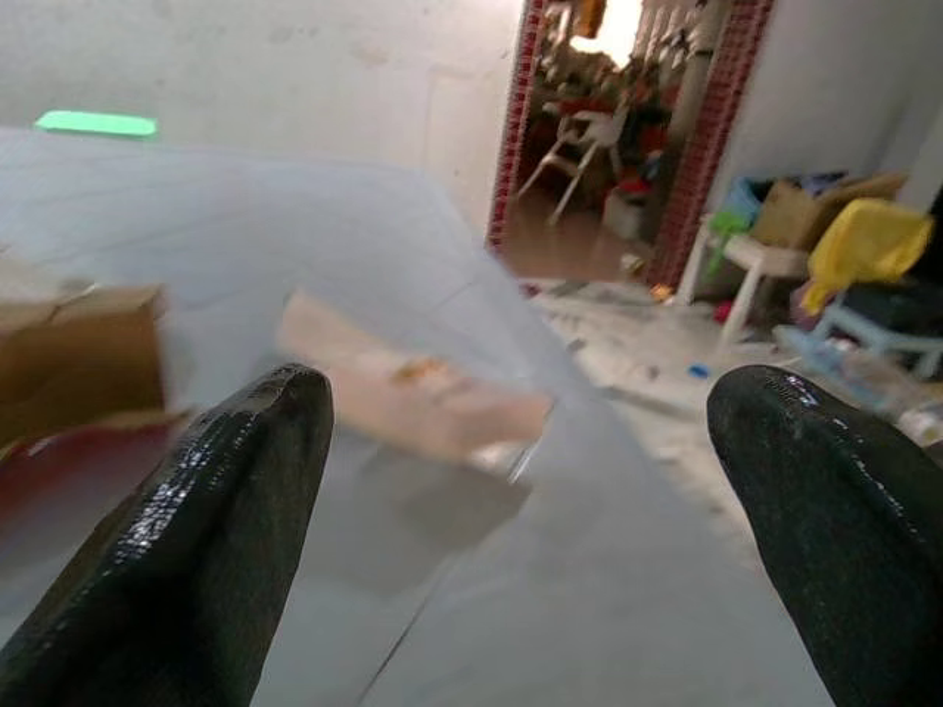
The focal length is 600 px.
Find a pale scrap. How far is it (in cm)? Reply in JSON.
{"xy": [414, 389], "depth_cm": 27.4}
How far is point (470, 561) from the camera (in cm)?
21.8
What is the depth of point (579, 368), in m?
0.37
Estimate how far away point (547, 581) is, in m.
0.21
